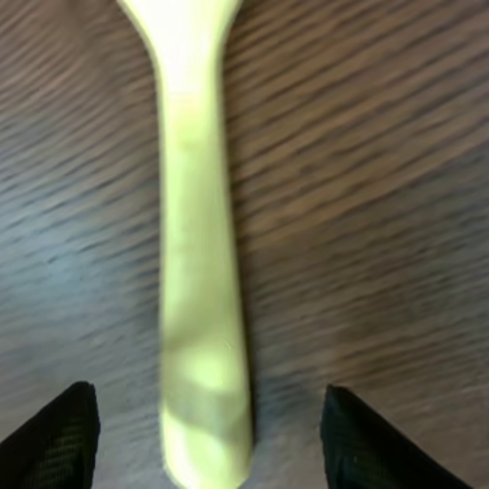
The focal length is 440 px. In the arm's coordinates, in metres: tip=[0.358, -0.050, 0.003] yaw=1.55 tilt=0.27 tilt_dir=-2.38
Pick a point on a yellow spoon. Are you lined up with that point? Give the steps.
Yellow spoon: pixel (205, 414)
Going straight down, the gripper lands at: (213, 388)
Error right in the image ≈ -0.002 m
Error up in the image ≈ -0.007 m
Image right, in the arm's axes = (cos(yaw), sin(yaw)) = (cos(1.55), sin(1.55)) = (0.021, 1.000)
Image up, in the arm's axes = (-sin(yaw), cos(yaw)) = (-1.000, 0.021)
Move = error right × image right + error up × image up = -0.002 × (0.021, 1.000) + (-0.007) × (-1.000, 0.021) = (0.007, -0.002) m
New position = tip + move = (0.358, -0.050) + (0.007, -0.002) = (0.365, -0.052) m
Distance to move = √(0.007² + (-0.002)²) = 0.007 m
Lined up (within 0.02 m)? 0.007 < 0.02, so yes
